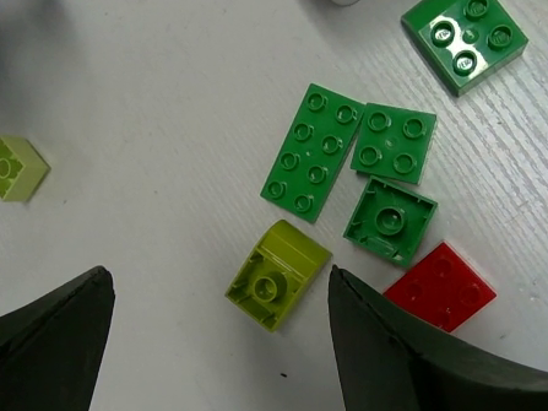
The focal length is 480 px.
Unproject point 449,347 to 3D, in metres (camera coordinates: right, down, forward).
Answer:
(0.032, 0.026, 0.088)

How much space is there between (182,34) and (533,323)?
0.237 meters

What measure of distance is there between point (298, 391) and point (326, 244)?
8.3cm

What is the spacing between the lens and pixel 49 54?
1.034ft

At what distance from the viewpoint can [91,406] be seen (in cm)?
30.6

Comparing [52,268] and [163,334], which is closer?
[163,334]

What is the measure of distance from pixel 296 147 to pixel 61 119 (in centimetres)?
16.7

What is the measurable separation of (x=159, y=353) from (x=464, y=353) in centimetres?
23.8

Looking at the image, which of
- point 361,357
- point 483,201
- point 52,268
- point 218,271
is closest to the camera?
point 361,357

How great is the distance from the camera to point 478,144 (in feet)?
0.752

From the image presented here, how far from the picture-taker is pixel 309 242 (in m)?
0.248

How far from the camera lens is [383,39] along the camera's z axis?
0.243 m

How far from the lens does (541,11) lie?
0.723 feet

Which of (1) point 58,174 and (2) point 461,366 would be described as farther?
(1) point 58,174

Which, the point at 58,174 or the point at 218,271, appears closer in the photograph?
the point at 218,271

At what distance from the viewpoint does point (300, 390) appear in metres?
0.258

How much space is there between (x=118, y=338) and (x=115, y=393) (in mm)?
37

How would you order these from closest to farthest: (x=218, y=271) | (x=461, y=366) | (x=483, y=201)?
(x=461, y=366) → (x=483, y=201) → (x=218, y=271)

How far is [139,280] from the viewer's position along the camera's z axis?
29.3 cm

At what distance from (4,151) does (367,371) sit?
288 mm

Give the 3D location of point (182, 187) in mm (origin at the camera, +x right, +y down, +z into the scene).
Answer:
(-55, -11, 282)

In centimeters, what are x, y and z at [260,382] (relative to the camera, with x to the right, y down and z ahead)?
(-0.8, 9.9, 26.6)

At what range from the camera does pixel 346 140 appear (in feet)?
0.785
